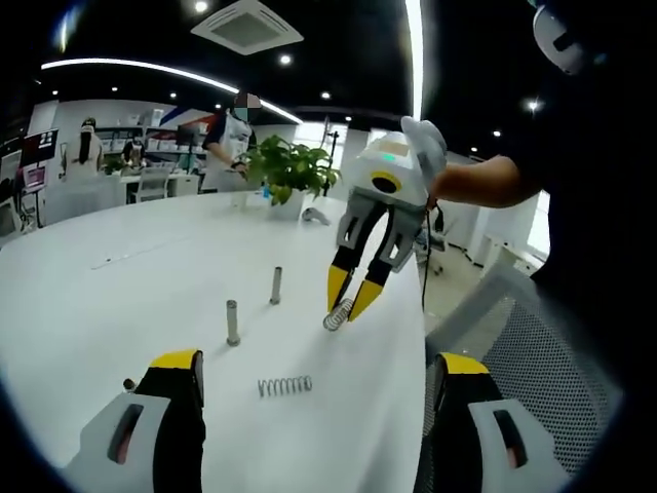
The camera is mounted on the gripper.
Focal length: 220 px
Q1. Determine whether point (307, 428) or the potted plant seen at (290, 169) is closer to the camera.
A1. Looks like point (307, 428).

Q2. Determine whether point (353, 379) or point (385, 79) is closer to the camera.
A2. Looks like point (353, 379).

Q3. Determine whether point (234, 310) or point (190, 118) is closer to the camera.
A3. Looks like point (234, 310).

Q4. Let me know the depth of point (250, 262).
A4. I'd say 429 millimetres.

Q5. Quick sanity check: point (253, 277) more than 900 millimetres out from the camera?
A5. No

